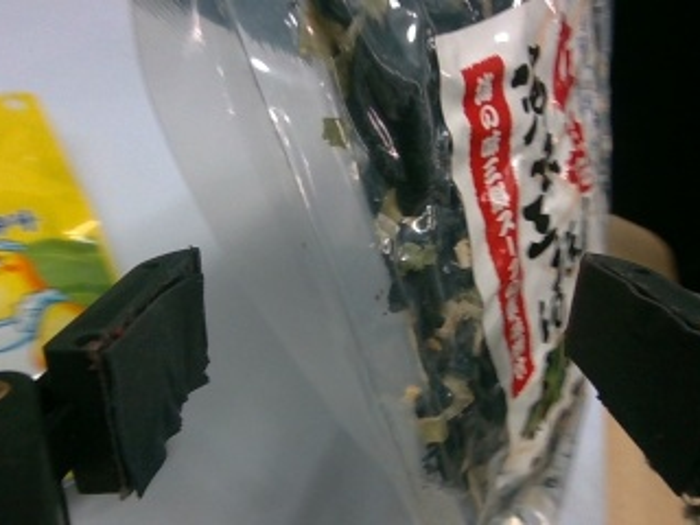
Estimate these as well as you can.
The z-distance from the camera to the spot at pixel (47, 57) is 32.0 cm.
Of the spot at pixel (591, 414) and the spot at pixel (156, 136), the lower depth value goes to the spot at pixel (591, 414).
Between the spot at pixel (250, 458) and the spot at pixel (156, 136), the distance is 20.9 cm.
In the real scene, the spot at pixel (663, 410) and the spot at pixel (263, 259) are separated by 18.7 cm, point to point.
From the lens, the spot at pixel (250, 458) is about 16.6 cm away.
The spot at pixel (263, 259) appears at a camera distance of 23.8 cm.
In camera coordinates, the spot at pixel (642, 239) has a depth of 39.4 cm.
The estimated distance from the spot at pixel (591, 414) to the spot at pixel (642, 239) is 23.2 cm.
